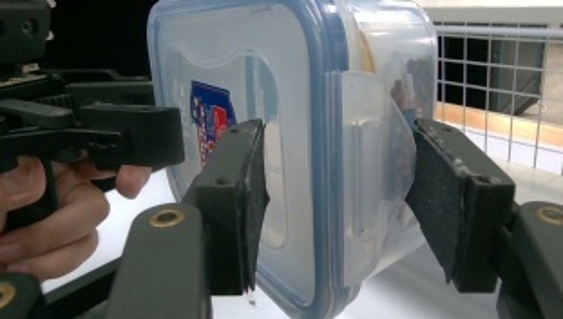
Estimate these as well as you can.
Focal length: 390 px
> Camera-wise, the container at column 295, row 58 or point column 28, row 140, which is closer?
The container at column 295, row 58.
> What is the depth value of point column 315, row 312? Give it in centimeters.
10.9 centimeters.
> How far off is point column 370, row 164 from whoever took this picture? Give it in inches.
3.6 inches.
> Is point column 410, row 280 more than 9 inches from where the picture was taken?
Yes.
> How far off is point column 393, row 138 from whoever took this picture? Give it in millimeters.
92 millimeters.
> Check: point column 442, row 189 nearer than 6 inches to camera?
Yes.
